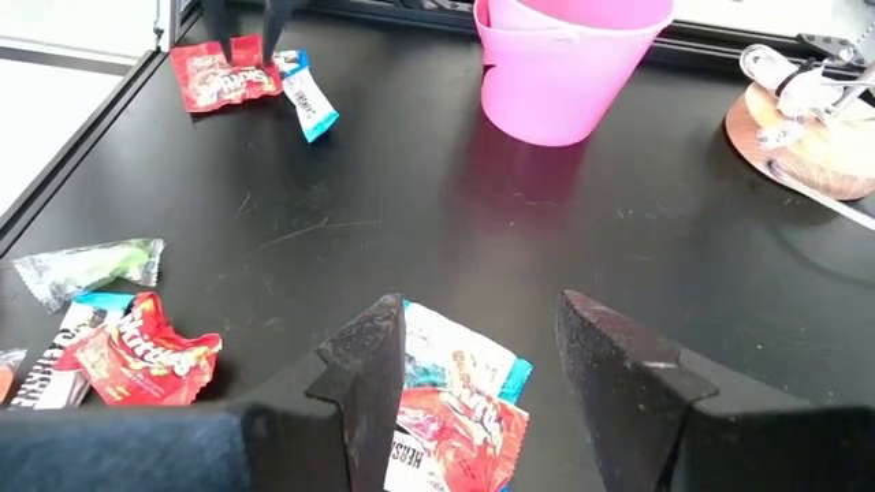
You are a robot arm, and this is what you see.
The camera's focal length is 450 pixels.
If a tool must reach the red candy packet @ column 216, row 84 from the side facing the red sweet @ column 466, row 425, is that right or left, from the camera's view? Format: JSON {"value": "right"}
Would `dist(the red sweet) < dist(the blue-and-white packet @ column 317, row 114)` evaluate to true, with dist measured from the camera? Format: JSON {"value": "yes"}
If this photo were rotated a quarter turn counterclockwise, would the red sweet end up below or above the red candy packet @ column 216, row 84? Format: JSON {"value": "above"}
